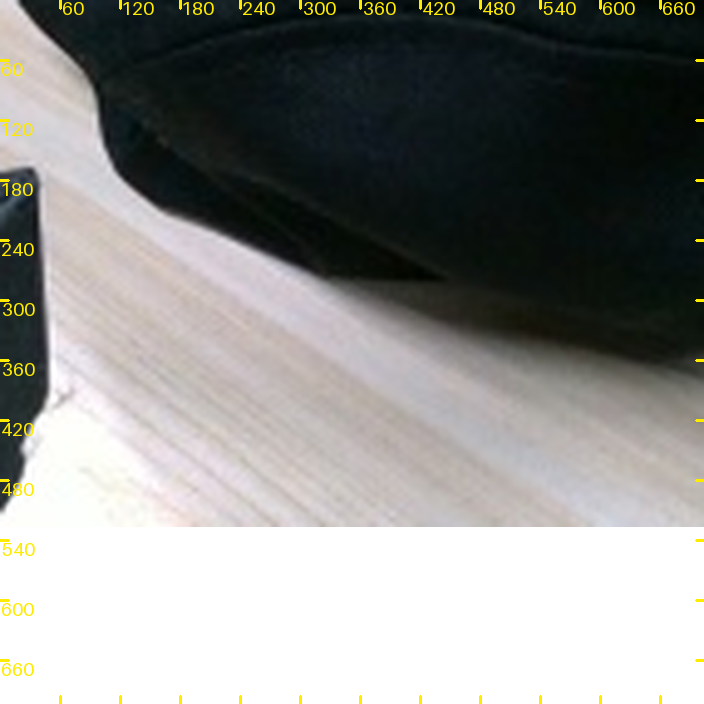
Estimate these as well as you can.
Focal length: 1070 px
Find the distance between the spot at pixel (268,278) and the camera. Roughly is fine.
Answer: 20 cm
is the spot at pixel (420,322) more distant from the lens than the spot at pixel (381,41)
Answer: yes
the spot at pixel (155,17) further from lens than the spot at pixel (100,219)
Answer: no
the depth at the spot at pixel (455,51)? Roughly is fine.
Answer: 14 cm
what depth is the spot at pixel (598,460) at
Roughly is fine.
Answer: 17 cm
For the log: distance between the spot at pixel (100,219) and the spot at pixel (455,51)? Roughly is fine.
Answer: 9 cm
